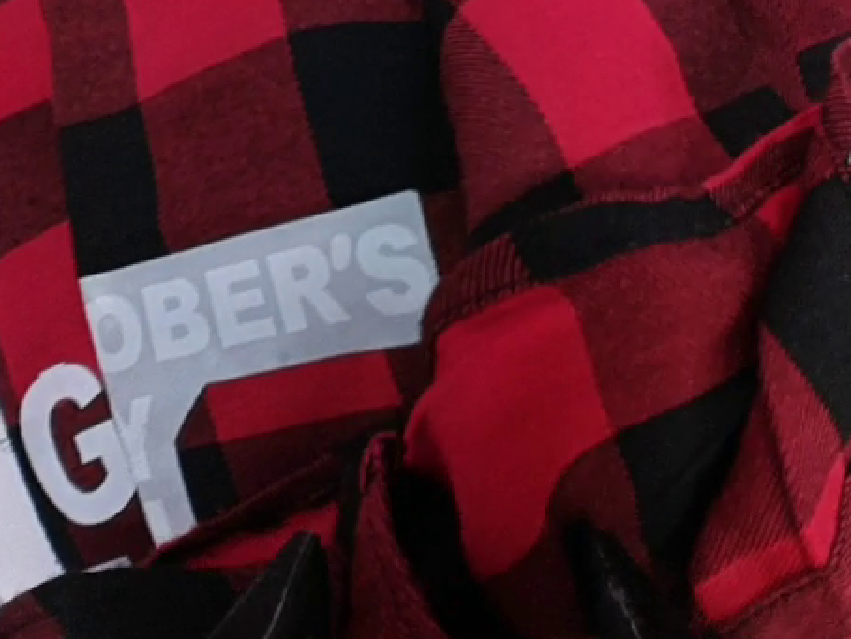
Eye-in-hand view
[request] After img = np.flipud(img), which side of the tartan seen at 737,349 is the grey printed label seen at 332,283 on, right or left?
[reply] left
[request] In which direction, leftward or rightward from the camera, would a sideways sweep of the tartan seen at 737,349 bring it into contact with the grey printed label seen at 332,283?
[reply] leftward
